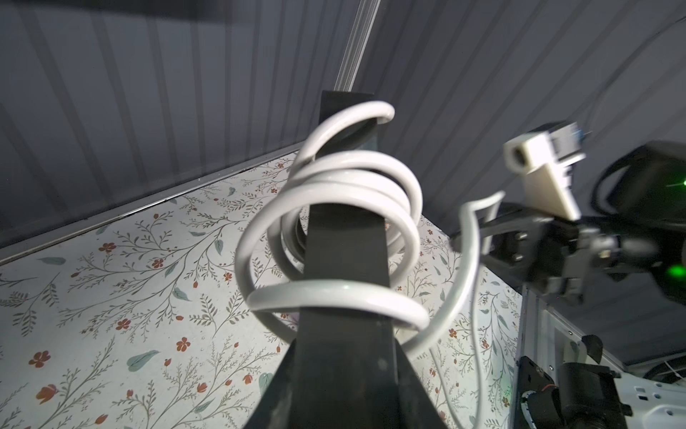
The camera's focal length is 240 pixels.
### What's the z-distance of the spot at (604, 114) from the camera? (in cm) Round it.
45

### Based on this photo, what's the distance between the spot at (290, 94) and the spot at (556, 21)? (in cm) Round it.
55

### Which sits closer to the camera, the spot at (210, 317) or the spot at (224, 133), in this frame?
spot at (210, 317)

### How far into the scene is the spot at (556, 21), counting from the camera? (in cm) Round it.
44

### How far is the spot at (224, 133) located from the spot at (210, 317)? (in cm) Round it.
35

### From the camera, how far is the spot at (261, 399)? (in cm) Round it.
6

### At what distance from the camera does the spot at (120, 235) appear? (in cm) Round it.
39

### camera to the spot at (290, 94) distance pls
(in cm) Round it.
60

